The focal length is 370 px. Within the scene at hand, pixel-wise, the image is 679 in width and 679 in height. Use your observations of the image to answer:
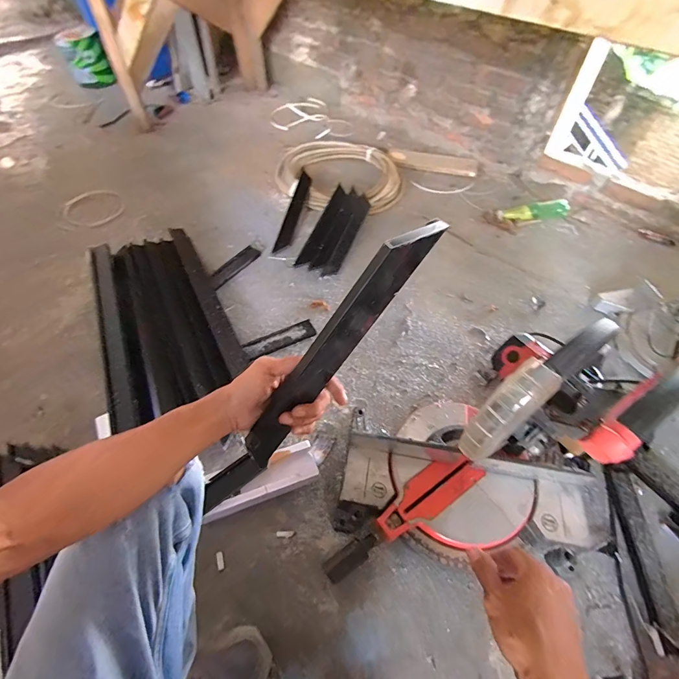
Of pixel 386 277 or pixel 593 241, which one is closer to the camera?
pixel 386 277

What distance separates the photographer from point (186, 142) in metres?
1.47

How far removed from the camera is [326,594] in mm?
633

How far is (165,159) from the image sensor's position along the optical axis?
1391 millimetres

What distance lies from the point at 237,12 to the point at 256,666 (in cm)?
201.1

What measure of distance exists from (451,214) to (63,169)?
4.623 feet

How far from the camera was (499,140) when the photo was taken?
134.9cm

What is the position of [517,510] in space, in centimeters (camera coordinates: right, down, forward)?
(31.8, 30.5, 66.2)

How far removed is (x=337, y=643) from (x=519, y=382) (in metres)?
0.51

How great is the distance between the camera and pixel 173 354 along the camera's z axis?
2.801 ft

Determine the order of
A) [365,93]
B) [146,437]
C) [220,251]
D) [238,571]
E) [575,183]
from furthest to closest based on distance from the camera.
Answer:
[365,93] → [575,183] → [220,251] → [238,571] → [146,437]

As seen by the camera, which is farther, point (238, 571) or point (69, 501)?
point (238, 571)

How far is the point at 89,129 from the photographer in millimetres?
1532

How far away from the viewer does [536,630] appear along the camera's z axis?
309 millimetres

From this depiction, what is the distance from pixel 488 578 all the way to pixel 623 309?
911mm

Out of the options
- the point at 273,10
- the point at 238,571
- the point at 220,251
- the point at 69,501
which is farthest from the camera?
the point at 273,10

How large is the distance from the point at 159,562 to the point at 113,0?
65.80 inches

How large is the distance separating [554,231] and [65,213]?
1614 millimetres

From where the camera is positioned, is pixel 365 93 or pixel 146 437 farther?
pixel 365 93

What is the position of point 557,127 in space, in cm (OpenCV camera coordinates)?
(72.4, -70.3, 123.5)

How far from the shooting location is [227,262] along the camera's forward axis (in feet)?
3.64

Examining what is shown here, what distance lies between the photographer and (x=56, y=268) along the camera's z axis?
1.09m

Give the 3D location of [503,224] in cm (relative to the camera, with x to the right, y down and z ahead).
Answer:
(53.9, -37.7, 121.9)
